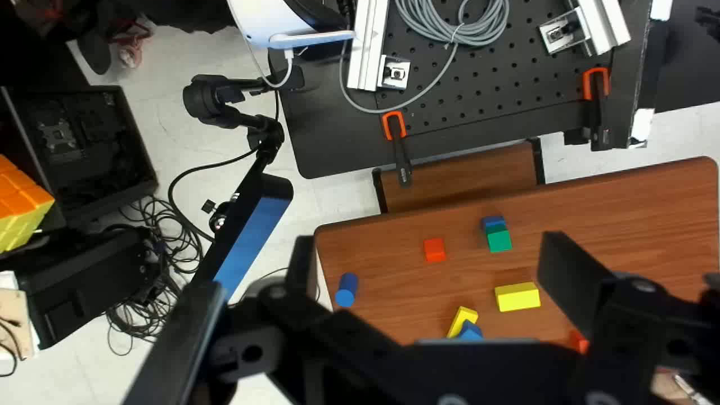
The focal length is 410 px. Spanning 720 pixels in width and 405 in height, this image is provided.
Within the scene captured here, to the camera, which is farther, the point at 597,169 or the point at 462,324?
the point at 597,169

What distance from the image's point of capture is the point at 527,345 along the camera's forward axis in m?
0.10

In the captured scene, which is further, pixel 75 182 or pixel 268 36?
pixel 75 182

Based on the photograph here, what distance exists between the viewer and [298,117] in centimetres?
62.4

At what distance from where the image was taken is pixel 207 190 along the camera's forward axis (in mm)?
1553

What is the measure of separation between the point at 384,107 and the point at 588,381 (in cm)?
55.3

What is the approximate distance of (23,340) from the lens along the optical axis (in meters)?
1.00

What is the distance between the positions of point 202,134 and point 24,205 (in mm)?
594

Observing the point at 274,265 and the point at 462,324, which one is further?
the point at 274,265

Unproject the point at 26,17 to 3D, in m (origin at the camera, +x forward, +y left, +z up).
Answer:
(1.224, 0.992, 0.553)

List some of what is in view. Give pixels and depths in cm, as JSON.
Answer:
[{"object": "yellow block", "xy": [518, 297], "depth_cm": 66.0}]

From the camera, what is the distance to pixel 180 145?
1.50m

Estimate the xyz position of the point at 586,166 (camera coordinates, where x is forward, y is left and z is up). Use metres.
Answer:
(1.370, -0.747, 0.124)

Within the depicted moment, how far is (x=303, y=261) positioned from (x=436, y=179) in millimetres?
1268

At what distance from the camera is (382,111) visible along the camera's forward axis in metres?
0.60

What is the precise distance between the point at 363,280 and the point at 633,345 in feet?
2.05

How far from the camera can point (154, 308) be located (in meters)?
1.62

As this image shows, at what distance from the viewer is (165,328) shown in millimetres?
98
